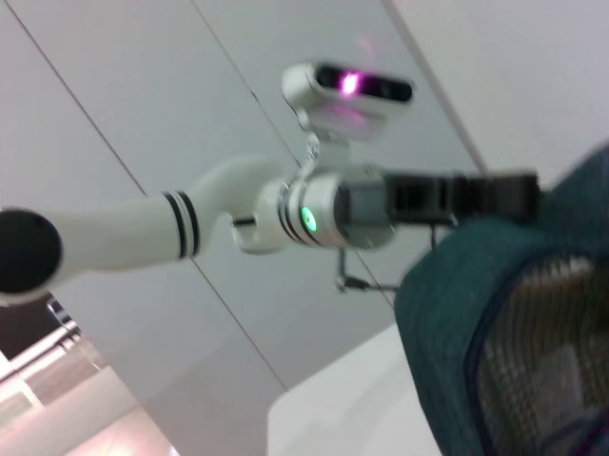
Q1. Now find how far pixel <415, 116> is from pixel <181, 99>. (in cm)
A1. 54.4 centimetres or so.

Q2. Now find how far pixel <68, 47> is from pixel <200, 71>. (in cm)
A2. 30.3 centimetres or so.

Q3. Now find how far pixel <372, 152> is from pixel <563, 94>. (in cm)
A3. 58.4 centimetres or so.

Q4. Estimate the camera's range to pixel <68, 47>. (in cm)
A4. Looks like 132.8 centimetres.

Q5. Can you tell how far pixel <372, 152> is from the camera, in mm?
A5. The camera is 1342 millimetres from pixel <372, 152>.

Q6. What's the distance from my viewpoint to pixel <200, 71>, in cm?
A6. 133.7 centimetres or so.

